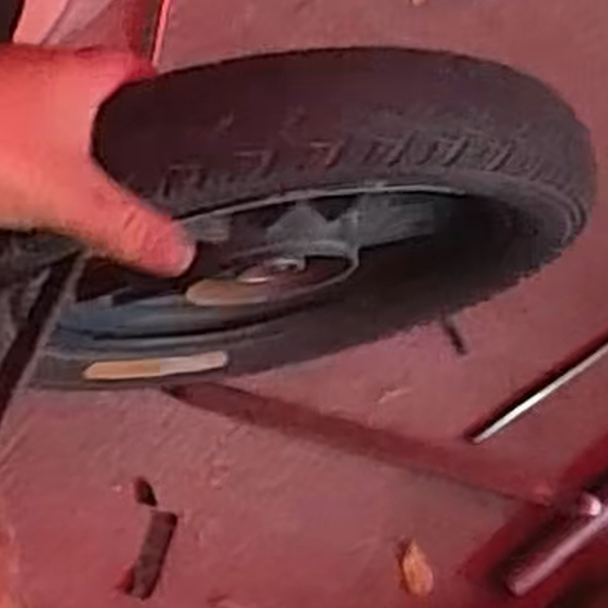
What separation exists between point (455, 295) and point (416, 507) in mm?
155

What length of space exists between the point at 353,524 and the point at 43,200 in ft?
1.34

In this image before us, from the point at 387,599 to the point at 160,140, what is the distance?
16.37 inches

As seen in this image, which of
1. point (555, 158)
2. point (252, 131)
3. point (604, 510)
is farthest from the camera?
point (604, 510)

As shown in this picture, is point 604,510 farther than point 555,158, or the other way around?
point 604,510

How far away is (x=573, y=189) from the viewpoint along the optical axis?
54.6cm

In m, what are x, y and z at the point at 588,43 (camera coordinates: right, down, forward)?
(0.211, -0.193, 0.850)

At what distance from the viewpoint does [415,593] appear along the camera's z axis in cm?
76.3

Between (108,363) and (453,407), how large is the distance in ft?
0.77

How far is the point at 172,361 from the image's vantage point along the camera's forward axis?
2.399 feet

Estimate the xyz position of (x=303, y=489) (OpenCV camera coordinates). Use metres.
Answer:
(0.000, 0.121, 0.777)

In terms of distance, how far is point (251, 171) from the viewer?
45.9 centimetres

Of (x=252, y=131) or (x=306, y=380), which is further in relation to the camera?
(x=306, y=380)

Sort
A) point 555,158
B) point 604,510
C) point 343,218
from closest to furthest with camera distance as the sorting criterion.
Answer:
point 555,158
point 343,218
point 604,510

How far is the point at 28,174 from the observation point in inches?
16.83

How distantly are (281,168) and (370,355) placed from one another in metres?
0.35

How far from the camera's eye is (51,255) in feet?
1.62

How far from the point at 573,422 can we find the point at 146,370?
28.8 cm

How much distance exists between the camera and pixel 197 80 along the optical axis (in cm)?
46.4

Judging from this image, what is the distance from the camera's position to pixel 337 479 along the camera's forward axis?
0.78 meters

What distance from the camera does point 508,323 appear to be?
806mm

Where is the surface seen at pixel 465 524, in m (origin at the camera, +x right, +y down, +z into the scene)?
(0.107, 0.145, 0.772)

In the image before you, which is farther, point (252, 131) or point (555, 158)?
point (555, 158)
